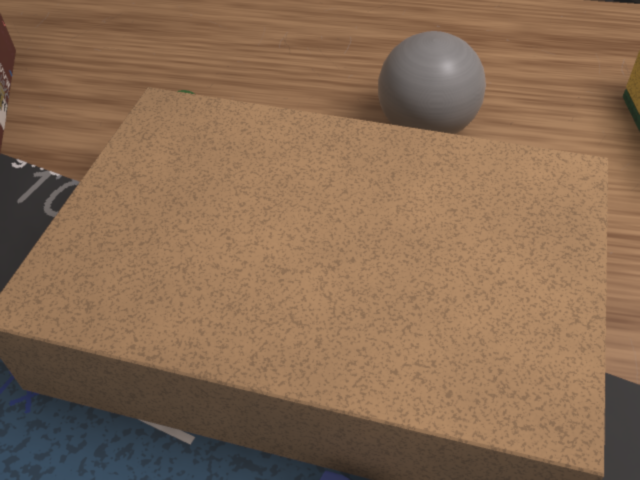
Q1. What's the range from the camera to the box at pixel 328,292?
A) 257 mm
B) 452 mm
A1. A

Q2. Of the point at 16,117 and the ball at pixel 432,83, which is a longer way from the camera?
A) the point at 16,117
B) the ball at pixel 432,83
A2. A

Q3. What's the z-distance of the point at 631,422 from the camera?
A) 126 mm
B) 587 mm
C) 272 mm
D) 1266 mm
A3. C

